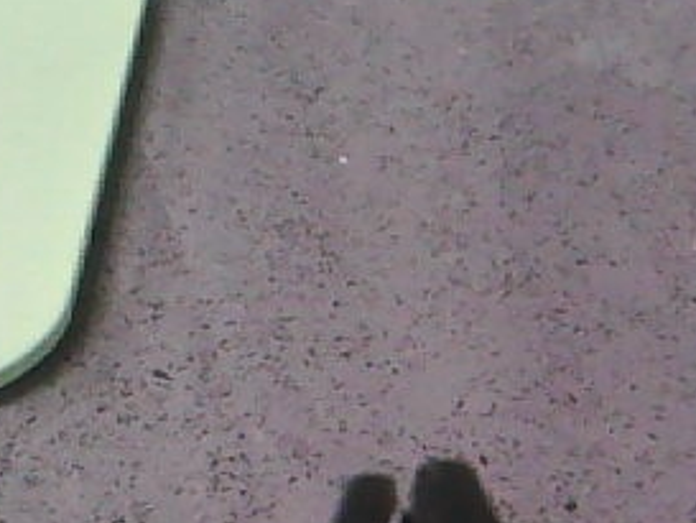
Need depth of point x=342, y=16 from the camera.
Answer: About 51.6 centimetres
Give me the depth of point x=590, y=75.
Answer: About 46.9 centimetres
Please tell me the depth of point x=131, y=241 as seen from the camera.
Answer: About 41.9 centimetres
